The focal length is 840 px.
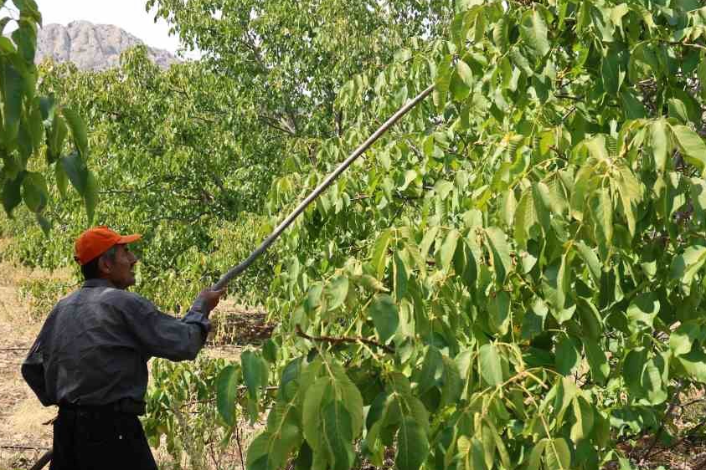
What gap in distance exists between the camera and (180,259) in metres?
9.27

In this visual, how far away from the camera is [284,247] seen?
387 cm

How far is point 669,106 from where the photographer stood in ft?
7.58

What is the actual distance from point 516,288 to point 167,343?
59.6 inches

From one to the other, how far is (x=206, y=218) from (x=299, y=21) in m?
2.68

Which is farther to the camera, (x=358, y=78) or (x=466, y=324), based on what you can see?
(x=358, y=78)

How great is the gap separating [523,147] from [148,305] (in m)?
1.69

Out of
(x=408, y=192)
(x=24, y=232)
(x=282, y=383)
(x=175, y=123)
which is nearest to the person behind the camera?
(x=282, y=383)

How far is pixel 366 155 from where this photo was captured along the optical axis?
138 inches

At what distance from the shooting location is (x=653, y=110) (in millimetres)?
2789

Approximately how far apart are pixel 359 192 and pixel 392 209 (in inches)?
6.2

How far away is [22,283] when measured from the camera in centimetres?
1440

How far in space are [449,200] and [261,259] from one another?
17.4 ft

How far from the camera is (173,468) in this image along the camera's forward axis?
5.62 m

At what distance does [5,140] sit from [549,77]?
1559mm

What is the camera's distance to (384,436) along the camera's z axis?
5.56 ft

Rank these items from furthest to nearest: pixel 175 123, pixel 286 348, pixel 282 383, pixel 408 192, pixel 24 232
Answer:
pixel 24 232, pixel 175 123, pixel 408 192, pixel 286 348, pixel 282 383

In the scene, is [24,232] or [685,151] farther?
[24,232]

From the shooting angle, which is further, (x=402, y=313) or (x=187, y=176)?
(x=187, y=176)

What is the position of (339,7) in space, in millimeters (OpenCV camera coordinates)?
(-167, -2857, 10338)

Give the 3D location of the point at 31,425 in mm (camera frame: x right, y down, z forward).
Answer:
(-2489, 1466, 6698)

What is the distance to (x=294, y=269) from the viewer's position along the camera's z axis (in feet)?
10.0

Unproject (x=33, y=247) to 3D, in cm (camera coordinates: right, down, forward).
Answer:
(-472, 17, 1262)
